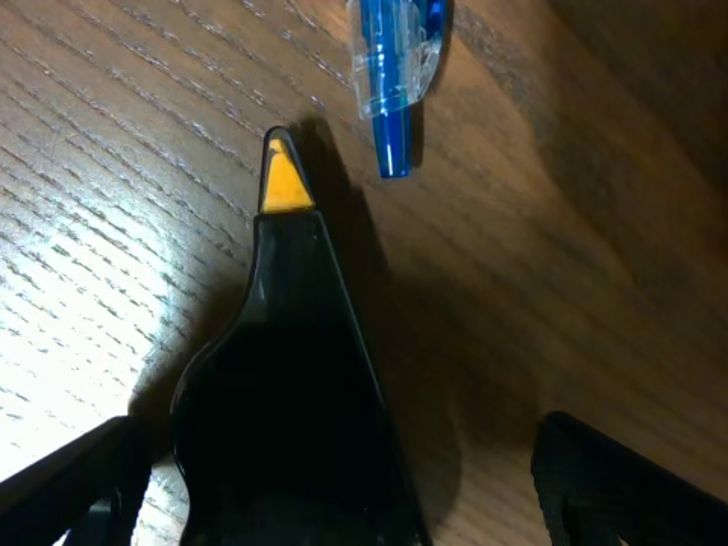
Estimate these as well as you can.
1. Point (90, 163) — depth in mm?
About 84 millimetres
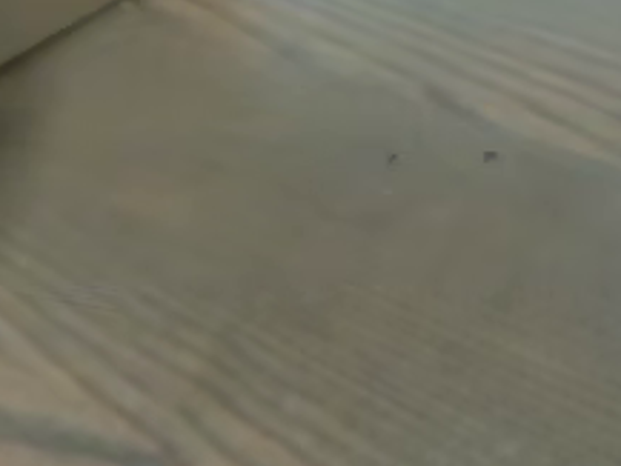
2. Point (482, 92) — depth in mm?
About 386 millimetres
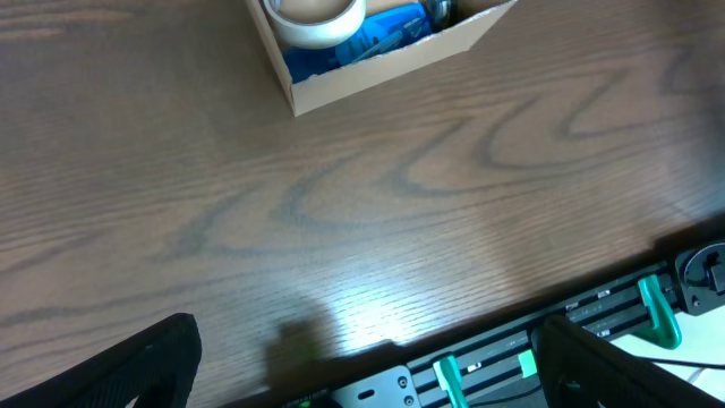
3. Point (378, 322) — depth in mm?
About 366 millimetres
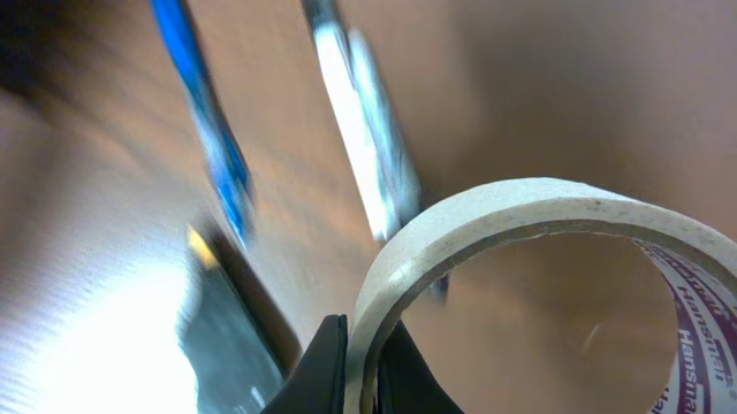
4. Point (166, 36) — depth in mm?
About 184 millimetres
